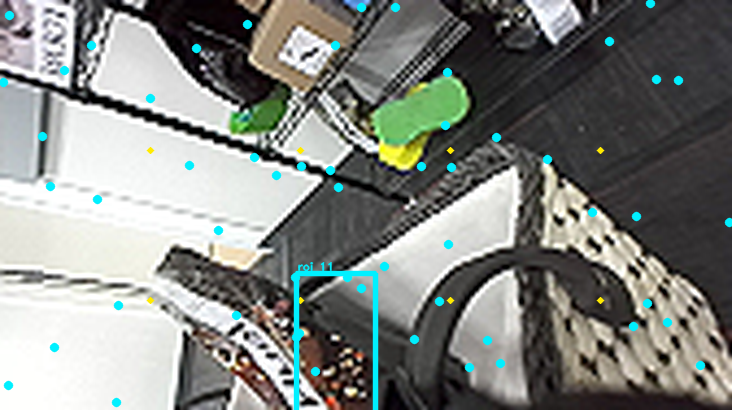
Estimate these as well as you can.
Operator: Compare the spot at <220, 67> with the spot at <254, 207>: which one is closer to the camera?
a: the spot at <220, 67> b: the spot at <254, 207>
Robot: a
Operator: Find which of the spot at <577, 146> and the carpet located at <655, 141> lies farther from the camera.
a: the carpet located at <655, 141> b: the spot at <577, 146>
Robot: b
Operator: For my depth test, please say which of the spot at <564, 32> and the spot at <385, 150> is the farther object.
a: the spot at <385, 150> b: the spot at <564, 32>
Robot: a
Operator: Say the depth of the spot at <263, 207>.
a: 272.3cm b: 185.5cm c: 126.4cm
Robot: b
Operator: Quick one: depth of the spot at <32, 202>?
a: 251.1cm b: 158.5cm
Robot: b
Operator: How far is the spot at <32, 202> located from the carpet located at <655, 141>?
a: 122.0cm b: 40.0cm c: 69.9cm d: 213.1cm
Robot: d
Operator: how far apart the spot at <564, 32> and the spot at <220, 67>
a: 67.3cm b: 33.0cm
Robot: a
